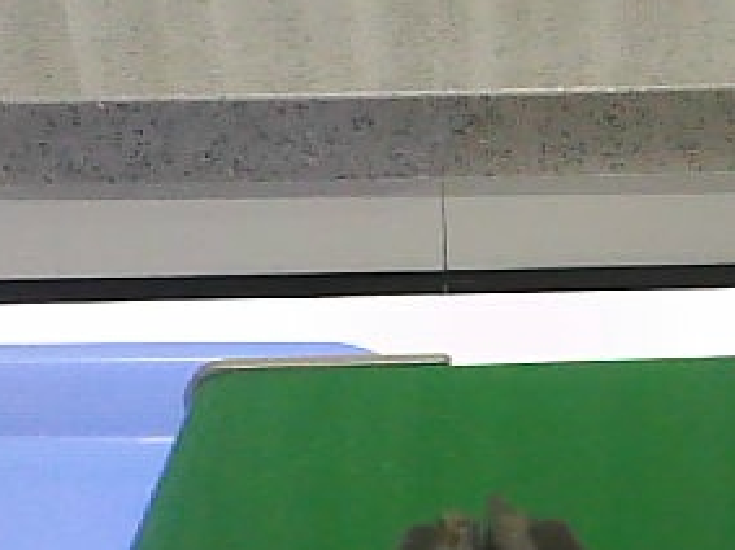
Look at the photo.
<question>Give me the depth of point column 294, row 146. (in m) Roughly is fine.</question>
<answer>About 0.56 meters</answer>
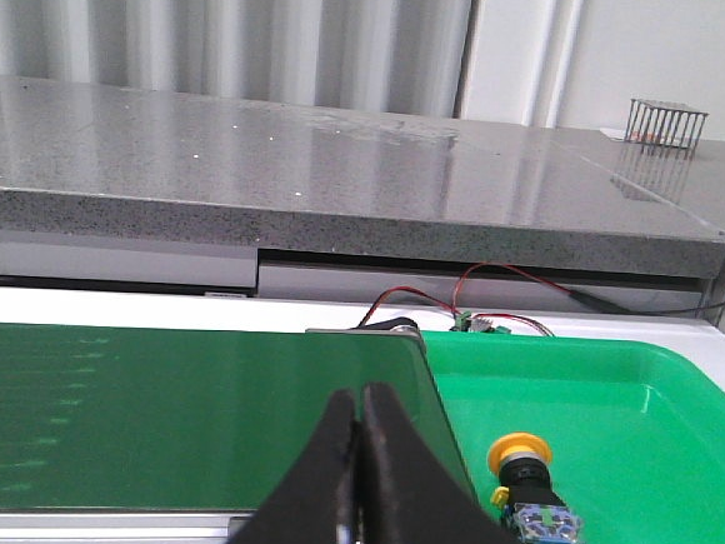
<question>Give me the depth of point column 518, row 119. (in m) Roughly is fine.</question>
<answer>About 0.99 meters</answer>
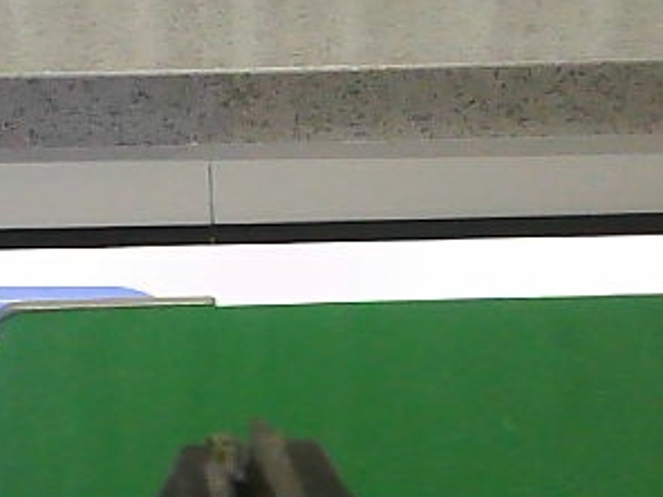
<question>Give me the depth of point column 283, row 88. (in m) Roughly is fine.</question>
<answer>About 0.54 meters</answer>
